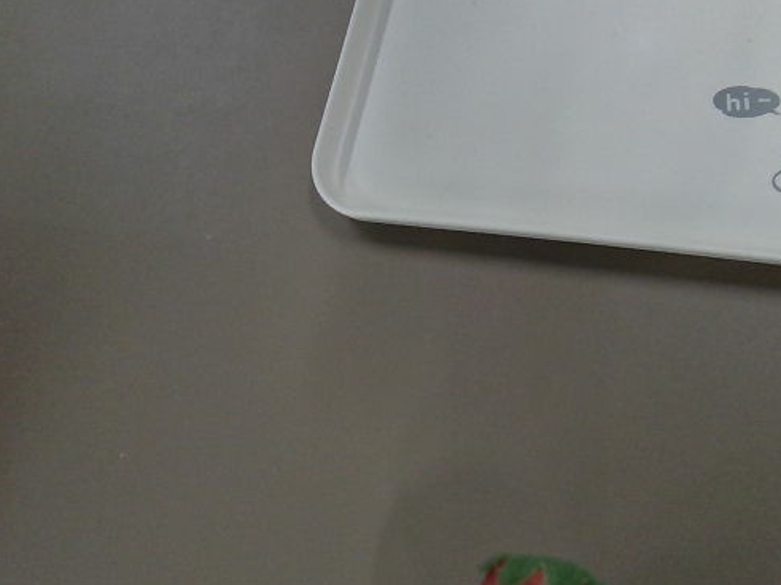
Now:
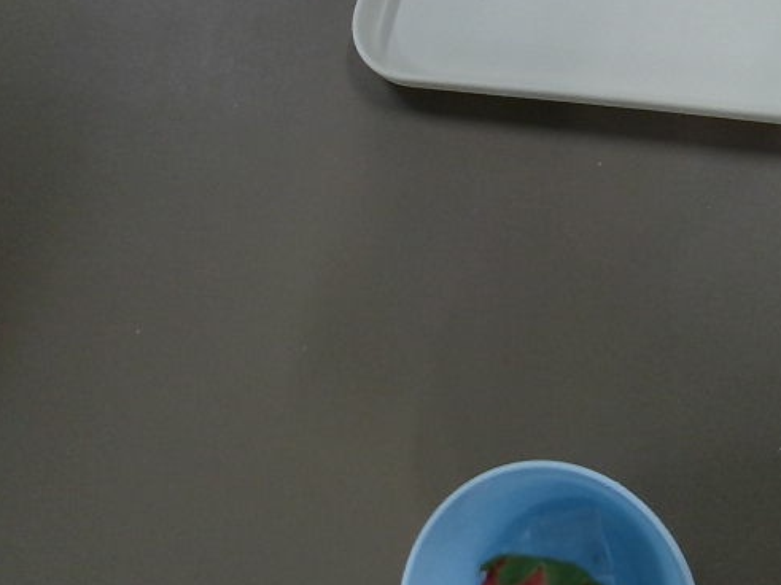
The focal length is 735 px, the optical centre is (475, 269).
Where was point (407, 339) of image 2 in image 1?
[369, 460]
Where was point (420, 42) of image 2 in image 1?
[375, 177]
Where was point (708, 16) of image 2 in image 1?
[631, 152]
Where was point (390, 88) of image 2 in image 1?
[348, 220]
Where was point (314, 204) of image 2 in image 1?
[281, 331]
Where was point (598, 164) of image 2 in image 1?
[537, 291]
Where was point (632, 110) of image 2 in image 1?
[566, 240]
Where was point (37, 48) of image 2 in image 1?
[24, 183]
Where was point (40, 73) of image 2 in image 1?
[28, 208]
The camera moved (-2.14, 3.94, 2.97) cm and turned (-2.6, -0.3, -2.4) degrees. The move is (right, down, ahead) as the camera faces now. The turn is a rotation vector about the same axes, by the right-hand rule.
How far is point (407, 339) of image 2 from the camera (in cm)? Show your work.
In image 1: (369, 460)
Lens distortion: small
Without the rotation = (369, 460) rotated by (2.6, 0.3, 2.4) degrees = (367, 420)
Parallax in y = 420 - 339 = 81 px
Pixels from centre = 420 - 269 = 151 px
Depth = (focal length * move down - pixels from centre * move ahead) / parallax = (735 * 3.94 - 151 * 2.97) / 81 = (2895.9 - 448.47) / 81 = 2447.43 / 81 = 30.2 cm
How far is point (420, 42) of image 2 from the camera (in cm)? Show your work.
In image 1: (375, 177)
Lens distortion: small
Without the rotation = (375, 177) rotated by (2.6, 0.3, 2.4) degrees = (383, 139)
Parallax in y = 139 - 42 = 97 px
Pixels from centre = 139 - 269 = -130 px
Depth = (focal length * move down - pixels from centre * move ahead) / parallax = (735 * 3.94 - (-130) * 2.97) / 97 = (2895.9 - (-386.1)) / 97 = 3282 / 97 = 33.8 cm
